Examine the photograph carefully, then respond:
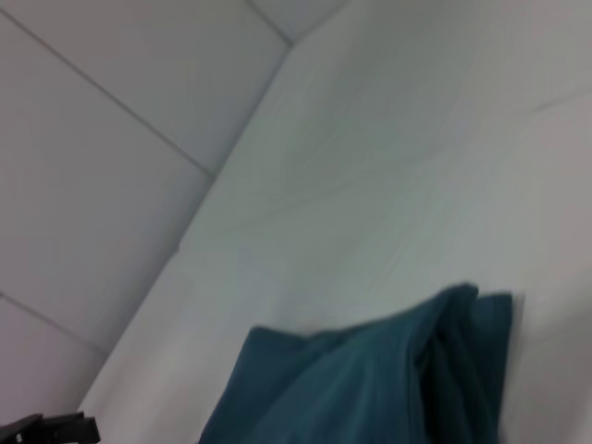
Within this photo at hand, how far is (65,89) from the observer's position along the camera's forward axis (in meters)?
0.982

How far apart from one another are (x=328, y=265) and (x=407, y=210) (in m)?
0.100

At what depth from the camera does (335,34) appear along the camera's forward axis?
1.065m

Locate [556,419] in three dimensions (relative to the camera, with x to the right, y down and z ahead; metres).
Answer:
(0.131, 0.100, 0.291)

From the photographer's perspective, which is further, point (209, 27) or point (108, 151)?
point (209, 27)

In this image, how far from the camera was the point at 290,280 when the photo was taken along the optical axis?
599 millimetres

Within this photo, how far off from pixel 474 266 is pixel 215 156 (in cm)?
81.5

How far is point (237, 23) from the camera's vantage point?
1.223 meters

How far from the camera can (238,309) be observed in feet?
2.151

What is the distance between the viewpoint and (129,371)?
0.798 m

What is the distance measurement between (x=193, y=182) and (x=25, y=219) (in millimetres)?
310

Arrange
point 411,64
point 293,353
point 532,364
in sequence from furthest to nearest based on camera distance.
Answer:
point 411,64 > point 293,353 > point 532,364

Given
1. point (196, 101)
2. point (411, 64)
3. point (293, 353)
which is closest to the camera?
point (293, 353)

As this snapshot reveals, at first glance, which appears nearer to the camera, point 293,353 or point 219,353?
point 293,353

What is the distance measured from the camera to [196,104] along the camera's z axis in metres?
1.135

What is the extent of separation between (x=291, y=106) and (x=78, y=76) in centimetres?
38.2

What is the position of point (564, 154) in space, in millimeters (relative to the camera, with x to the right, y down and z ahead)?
(189, -51, 407)

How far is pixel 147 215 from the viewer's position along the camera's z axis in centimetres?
103.8

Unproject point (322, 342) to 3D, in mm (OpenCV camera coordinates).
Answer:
(17, 96, 459)

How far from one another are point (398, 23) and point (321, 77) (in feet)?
0.569

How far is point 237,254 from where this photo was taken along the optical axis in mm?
764

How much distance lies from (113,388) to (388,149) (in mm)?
519
